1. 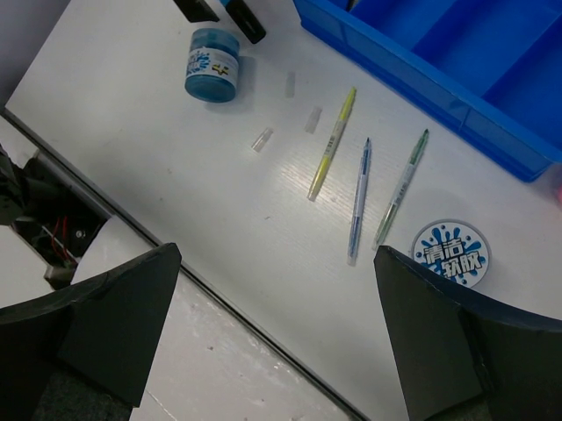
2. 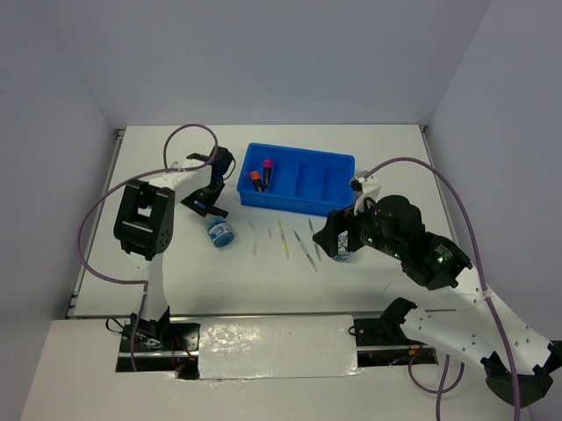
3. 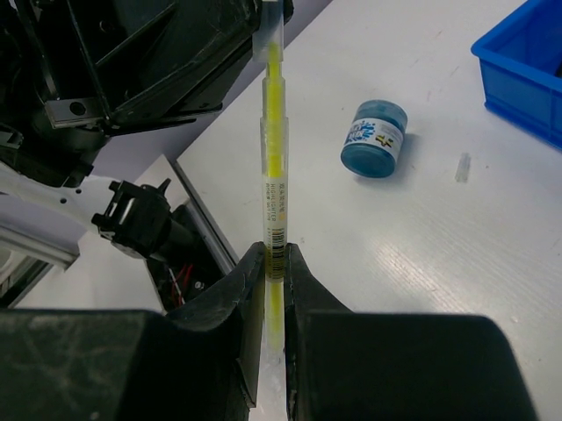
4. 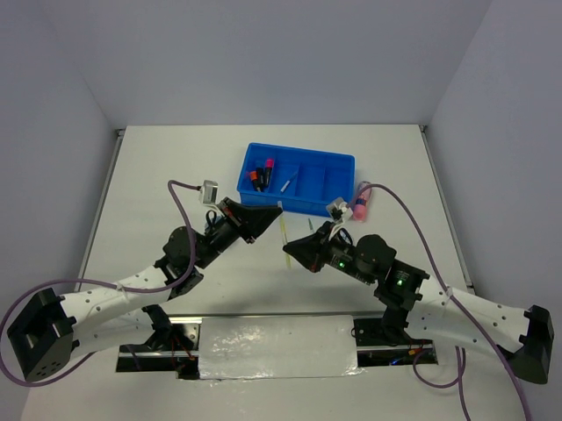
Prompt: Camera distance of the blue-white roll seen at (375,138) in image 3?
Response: 378 mm

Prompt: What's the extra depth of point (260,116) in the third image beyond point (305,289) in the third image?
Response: 537 mm

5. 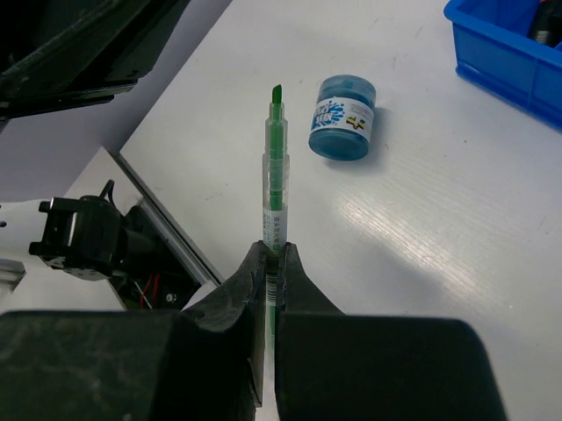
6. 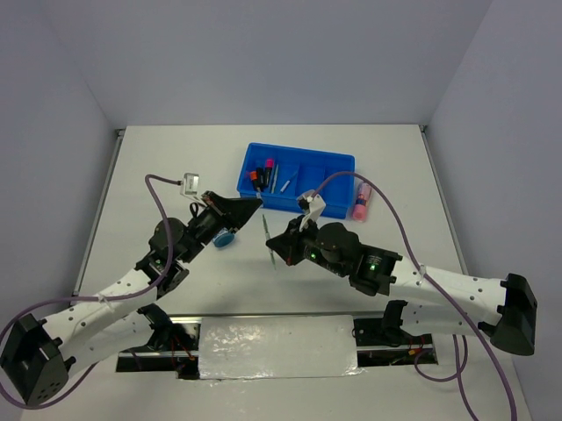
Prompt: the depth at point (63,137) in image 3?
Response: 225 mm

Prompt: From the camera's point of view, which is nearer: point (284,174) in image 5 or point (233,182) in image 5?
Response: point (284,174) in image 5

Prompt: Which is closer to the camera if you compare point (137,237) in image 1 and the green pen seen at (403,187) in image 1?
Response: the green pen seen at (403,187) in image 1

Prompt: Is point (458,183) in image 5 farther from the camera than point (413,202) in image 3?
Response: no

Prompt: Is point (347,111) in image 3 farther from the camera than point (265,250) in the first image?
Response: yes

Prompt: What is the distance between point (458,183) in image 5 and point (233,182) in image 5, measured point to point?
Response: 276 mm

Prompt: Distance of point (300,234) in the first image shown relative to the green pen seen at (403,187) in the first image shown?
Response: 126 mm

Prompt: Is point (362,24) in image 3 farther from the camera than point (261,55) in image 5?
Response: yes

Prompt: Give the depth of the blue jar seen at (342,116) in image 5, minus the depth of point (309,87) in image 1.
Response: -92 mm

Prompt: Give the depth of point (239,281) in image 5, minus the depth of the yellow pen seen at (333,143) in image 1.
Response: -305 mm

